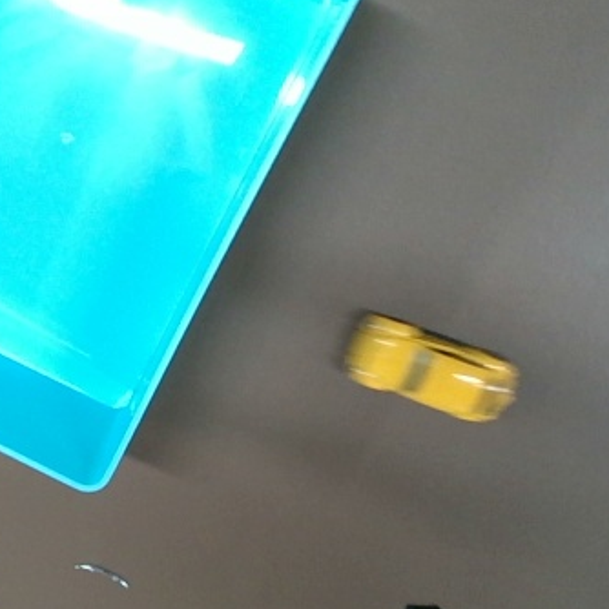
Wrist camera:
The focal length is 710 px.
Is the car narrower than 37 millimetres or not? Answer yes or no.
No
Which direction, right or left, would a robot push the car to get it to the bin at [72, 205]?
left
I need the image direction: is the car up or down from the bin at [72, 205] in this shot?
down
